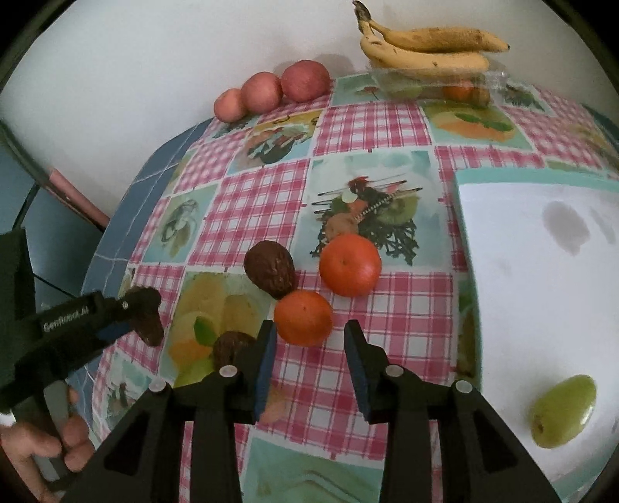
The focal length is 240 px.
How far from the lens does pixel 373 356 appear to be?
8.9cm

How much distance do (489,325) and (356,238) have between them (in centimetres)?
10.2

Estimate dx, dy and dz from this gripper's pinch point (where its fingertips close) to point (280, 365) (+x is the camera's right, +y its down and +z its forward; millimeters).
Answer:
(-21, 32, 25)

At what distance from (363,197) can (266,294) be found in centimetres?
11.3

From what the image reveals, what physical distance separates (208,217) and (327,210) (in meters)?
0.148

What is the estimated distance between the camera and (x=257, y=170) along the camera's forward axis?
0.260m

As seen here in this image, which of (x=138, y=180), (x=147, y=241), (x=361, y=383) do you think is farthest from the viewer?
(x=138, y=180)

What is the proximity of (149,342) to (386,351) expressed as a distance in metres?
0.182

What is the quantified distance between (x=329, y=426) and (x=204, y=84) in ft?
2.035

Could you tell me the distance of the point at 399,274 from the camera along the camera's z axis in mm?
152

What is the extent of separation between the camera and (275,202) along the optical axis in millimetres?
225

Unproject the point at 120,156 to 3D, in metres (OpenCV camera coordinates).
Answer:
(-0.700, -0.407, 0.609)

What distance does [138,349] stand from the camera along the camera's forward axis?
215mm

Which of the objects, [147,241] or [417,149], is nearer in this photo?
[417,149]

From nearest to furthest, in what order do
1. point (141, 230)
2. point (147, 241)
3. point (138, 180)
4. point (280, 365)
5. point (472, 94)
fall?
point (280, 365) → point (472, 94) → point (147, 241) → point (141, 230) → point (138, 180)

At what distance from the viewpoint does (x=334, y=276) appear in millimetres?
140

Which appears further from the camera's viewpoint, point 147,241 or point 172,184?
point 172,184

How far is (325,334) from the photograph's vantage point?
0.135 meters

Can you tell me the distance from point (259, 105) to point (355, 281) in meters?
0.354

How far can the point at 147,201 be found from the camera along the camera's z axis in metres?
0.378

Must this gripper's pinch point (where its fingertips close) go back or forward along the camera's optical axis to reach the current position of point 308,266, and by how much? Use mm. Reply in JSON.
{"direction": "forward", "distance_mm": 52}

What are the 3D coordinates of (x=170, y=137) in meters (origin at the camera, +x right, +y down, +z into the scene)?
(-0.399, -0.372, 0.530)

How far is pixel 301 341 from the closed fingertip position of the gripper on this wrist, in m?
0.009

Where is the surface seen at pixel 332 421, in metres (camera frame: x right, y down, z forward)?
(0.015, 0.097, 0.125)

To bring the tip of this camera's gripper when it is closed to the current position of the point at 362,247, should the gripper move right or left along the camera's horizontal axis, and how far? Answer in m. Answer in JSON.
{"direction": "right", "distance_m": 0.030}

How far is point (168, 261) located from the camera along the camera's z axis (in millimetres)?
255

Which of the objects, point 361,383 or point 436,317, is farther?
point 436,317
